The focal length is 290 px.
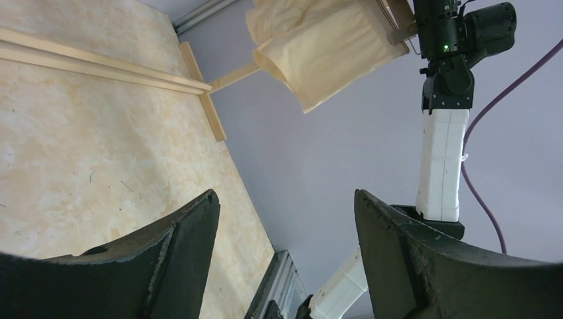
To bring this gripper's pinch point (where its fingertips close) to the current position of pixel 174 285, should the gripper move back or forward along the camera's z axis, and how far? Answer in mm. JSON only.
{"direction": "back", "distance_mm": 59}

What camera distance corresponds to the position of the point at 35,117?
33.9 centimetres

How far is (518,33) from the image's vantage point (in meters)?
0.656

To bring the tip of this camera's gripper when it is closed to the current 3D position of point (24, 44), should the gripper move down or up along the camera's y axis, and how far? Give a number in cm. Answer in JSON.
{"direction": "up", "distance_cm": 14.9}

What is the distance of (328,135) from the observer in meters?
0.798

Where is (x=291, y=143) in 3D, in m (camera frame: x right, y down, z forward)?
(0.014, -0.046, 0.823)

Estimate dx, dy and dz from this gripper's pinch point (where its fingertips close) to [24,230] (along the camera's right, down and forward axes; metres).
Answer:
(-0.266, 0.053, 0.140)

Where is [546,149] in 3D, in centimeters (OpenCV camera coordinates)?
(63.8, -2.5, 69.4)

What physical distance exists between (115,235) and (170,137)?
236 mm

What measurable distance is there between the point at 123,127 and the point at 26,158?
15.7 centimetres

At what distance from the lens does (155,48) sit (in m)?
0.630

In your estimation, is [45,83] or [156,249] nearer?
[156,249]

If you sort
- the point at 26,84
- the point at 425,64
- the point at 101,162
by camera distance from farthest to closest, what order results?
the point at 425,64 → the point at 101,162 → the point at 26,84

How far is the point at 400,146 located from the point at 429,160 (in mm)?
319

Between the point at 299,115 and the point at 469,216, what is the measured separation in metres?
0.529

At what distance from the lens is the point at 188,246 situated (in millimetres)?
104

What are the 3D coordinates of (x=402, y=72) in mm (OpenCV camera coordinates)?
(295, -223, 728)

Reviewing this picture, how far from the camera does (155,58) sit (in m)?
0.615

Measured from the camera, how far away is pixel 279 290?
752mm

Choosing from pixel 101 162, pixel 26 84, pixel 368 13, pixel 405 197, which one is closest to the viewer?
pixel 26 84

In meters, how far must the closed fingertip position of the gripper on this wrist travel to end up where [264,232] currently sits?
0.689

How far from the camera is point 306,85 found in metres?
0.531

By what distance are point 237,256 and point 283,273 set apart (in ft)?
0.765

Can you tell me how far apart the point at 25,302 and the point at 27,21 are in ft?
1.613

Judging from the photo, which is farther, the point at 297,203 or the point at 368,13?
the point at 297,203

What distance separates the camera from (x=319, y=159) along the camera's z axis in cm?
81.8

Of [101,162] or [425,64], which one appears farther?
[425,64]
